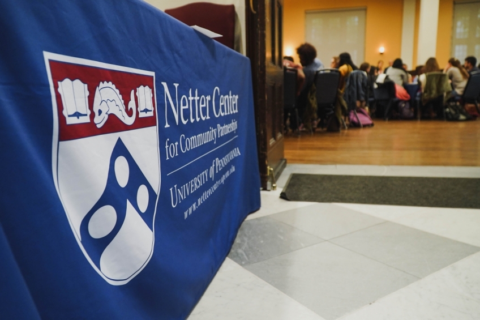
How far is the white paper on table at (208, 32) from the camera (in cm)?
113.4
